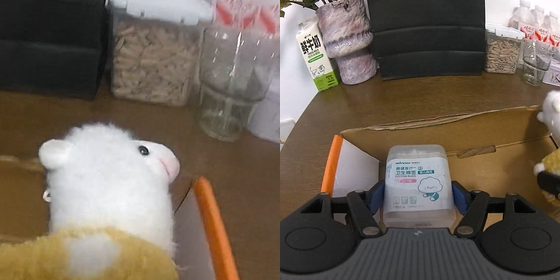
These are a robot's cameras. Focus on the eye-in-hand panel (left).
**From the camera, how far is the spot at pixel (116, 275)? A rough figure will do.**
~10 centimetres

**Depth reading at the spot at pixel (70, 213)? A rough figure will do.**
~13 centimetres

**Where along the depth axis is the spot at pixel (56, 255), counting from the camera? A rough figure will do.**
~10 centimetres

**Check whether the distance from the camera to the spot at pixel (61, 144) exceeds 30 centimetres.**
Nope

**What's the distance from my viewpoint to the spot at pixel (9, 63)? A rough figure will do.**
~40 centimetres

